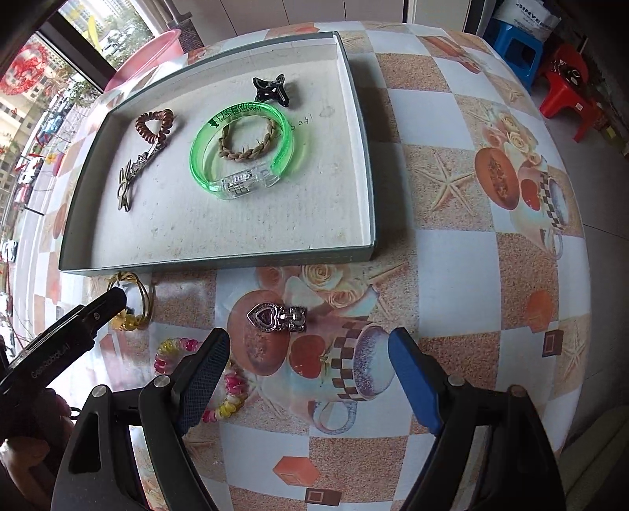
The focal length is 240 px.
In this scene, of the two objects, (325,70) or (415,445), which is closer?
(415,445)

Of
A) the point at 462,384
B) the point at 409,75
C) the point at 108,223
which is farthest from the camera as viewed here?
the point at 108,223

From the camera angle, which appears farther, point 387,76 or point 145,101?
point 145,101

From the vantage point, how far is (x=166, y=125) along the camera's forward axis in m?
0.166

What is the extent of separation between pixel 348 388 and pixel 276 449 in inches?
2.66

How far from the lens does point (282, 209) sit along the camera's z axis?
0.148 metres

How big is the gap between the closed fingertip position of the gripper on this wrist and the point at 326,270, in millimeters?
39

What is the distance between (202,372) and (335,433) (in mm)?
96

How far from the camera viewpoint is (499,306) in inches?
4.67

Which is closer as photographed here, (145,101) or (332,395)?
(332,395)

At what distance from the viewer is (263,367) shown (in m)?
0.137

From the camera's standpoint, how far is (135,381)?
149 mm

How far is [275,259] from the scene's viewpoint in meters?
0.123

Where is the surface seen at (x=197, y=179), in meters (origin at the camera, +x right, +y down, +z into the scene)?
(-0.074, -0.060, 0.143)

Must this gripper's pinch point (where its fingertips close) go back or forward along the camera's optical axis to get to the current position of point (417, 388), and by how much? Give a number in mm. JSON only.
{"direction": "back", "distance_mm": 58}

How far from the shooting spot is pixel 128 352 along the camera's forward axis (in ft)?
0.506

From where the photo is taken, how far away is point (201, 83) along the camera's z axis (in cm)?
18.4

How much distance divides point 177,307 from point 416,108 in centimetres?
23.8

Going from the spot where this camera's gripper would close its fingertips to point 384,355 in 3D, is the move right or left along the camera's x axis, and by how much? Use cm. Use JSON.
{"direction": "right", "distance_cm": 4.2}

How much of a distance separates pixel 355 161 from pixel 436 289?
9.5 cm

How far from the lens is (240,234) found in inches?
5.89

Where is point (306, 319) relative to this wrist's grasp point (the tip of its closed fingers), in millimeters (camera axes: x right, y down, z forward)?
(-2, -7, 8)

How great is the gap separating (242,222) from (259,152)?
5.1 cm

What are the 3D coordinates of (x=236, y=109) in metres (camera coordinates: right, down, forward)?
(-0.053, -0.118, 0.145)

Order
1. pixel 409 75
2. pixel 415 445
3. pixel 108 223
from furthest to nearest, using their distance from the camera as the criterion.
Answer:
pixel 108 223
pixel 409 75
pixel 415 445

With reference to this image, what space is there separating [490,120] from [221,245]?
9.47 inches

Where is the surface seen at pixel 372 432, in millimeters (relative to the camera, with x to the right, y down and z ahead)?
(39, 101, 120)
